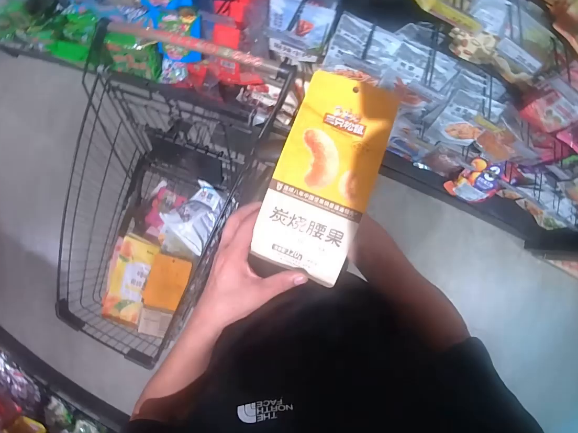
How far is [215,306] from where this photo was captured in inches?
13.77

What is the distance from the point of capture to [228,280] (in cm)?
35.1

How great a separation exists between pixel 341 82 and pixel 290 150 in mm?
104

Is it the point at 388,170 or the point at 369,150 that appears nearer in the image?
the point at 369,150

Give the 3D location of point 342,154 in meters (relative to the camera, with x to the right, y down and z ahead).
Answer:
(0.062, -0.070, 0.361)

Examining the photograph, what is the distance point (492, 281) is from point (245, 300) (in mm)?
1550

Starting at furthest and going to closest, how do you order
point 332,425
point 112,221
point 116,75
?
point 116,75 > point 112,221 > point 332,425

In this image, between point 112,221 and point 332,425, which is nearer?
point 332,425

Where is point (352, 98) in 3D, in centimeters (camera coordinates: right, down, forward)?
(7.7, -13.8, 35.9)

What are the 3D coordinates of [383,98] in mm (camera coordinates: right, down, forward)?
(111, -136, 346)

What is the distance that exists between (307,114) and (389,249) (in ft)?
0.664

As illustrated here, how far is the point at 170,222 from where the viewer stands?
872 mm

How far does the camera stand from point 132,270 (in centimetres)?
80.7

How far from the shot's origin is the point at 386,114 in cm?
35.0

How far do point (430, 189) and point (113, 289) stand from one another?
1288 mm

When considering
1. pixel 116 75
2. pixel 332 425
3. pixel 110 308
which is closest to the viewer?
pixel 332 425

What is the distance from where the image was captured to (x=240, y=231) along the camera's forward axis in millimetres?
376

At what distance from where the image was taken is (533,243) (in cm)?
137.3

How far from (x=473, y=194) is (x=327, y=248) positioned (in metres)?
1.088

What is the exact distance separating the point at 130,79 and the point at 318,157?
1249 millimetres

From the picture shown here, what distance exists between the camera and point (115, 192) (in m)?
0.859

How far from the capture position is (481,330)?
4.835 ft
